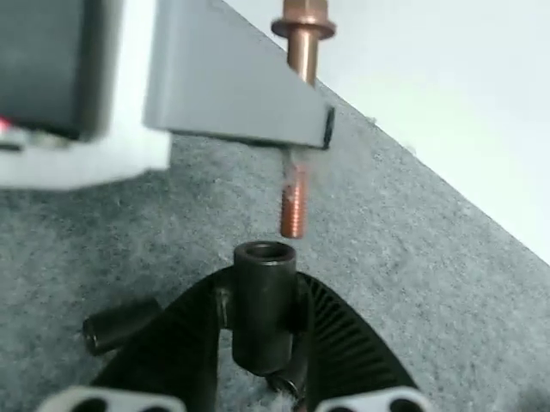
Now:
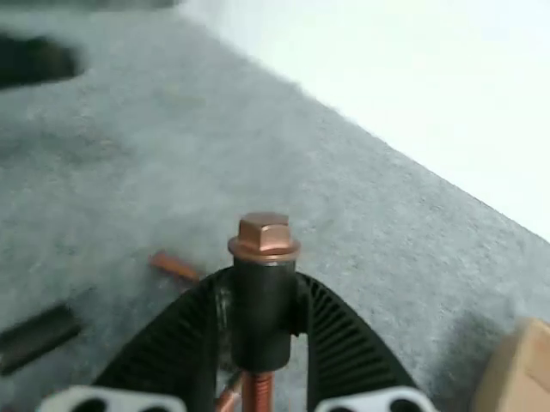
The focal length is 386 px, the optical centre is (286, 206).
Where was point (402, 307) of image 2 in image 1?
[466, 368]
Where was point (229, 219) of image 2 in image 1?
[303, 244]
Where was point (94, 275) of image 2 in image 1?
[180, 277]
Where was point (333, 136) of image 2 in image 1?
[407, 178]
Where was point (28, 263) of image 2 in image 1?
[125, 254]
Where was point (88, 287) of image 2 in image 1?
[174, 286]
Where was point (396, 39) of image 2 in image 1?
[489, 93]
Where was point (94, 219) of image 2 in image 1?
[185, 222]
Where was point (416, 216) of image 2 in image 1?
[486, 274]
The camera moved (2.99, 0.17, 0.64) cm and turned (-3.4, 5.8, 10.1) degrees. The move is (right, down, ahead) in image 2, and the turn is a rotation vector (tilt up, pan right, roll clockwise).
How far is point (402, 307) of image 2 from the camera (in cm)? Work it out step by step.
In image 1: (466, 368)
Lens distortion: small
With the camera's turn undone = (466, 368) rotated by (3.4, -5.8, -10.1) degrees = (439, 307)
Disparity in x = 439 − 402 = 37 px
Pixels from centre = 439 − 286 = 153 px
Depth = (focal length × move right − pixels from centre × move ahead) / disparity = (386 × 2.99 − 153 × 0.64) / 37 = (1154.14 − 97.92) / 37 = 1056.22 / 37 = 28.5 cm
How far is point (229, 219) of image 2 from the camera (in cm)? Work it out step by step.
In image 1: (303, 244)
Lens distortion: small
With the camera's turn undone = (303, 244) rotated by (3.4, -5.8, -10.1) degrees = (268, 221)
Disparity in x = 268 − 229 = 39 px
Pixels from centre = 268 − 286 = -18 px
Depth = (focal length × move right − pixels from centre × move ahead) / disparity = (386 × 2.99 − (-18) × 0.64) / 39 = (1154.14 − (-11.52)) / 39 = 1165.66 / 39 = 29.9 cm
